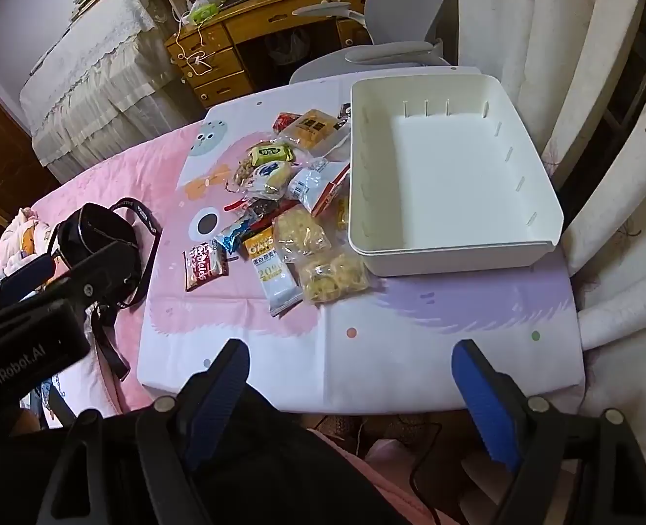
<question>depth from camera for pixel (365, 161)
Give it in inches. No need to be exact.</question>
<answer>17 inches or so.</answer>
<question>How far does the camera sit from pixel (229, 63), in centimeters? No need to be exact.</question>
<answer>Roughly 121 centimeters from the viewpoint.</answer>
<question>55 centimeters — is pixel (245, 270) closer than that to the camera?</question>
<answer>Yes</answer>
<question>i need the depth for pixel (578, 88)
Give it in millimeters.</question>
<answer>Roughly 203 millimeters.</answer>
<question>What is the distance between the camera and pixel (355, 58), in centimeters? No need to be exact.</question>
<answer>Approximately 57 centimeters.</answer>
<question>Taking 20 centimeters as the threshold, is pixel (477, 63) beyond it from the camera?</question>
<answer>Yes</answer>
